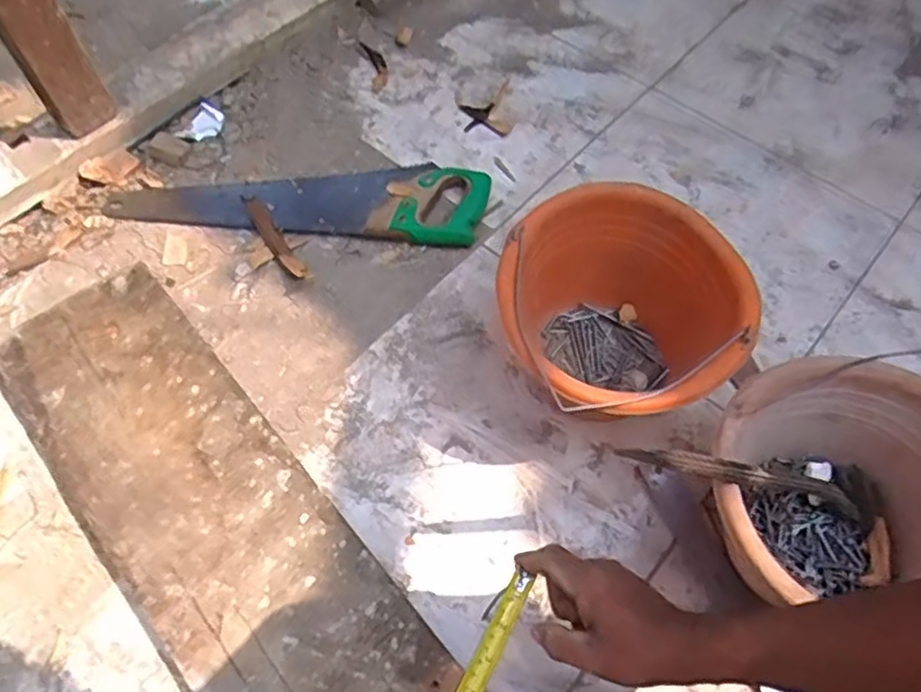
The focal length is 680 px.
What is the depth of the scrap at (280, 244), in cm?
87.6
